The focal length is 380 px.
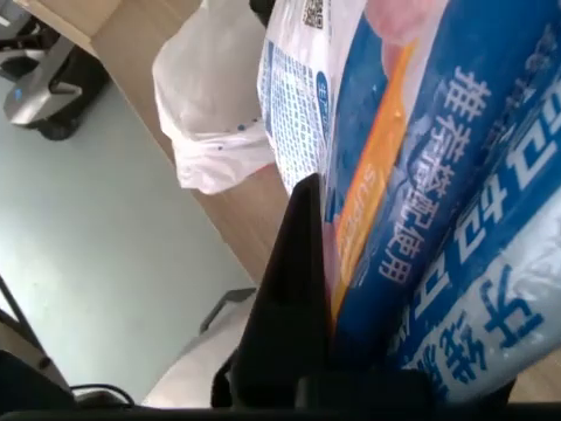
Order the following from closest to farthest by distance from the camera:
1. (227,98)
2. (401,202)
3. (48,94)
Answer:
1. (401,202)
2. (227,98)
3. (48,94)

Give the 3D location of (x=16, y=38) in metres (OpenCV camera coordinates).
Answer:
(-1.056, -0.695, 1.613)

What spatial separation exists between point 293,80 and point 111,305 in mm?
1522

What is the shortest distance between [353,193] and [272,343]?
1.30 inches

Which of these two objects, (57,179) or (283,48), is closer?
(283,48)

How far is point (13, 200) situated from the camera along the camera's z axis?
188.0 centimetres

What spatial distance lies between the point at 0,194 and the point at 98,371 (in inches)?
43.22

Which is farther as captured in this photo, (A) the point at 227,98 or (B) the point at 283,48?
(A) the point at 227,98

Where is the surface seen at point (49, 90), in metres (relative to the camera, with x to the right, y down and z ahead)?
(-0.892, -0.467, 1.548)

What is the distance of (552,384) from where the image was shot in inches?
9.42

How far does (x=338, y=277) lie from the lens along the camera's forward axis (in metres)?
0.075

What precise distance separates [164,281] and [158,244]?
140 millimetres

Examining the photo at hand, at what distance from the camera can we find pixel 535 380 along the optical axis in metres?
0.245

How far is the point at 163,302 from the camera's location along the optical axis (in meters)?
1.363

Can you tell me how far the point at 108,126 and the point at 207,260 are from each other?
2.770 feet

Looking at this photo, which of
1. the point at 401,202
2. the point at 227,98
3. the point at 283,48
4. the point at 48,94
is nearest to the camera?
the point at 401,202

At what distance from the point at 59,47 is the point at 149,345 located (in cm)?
119.4

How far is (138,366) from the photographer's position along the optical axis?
52.40 inches

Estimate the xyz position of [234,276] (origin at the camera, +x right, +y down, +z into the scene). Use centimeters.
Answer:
(-14.9, 21.8, 128.2)

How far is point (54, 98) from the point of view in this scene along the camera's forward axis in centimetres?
157.6

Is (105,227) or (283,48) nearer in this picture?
(283,48)

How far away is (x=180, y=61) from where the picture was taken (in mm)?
401

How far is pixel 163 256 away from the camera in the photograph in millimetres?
1417
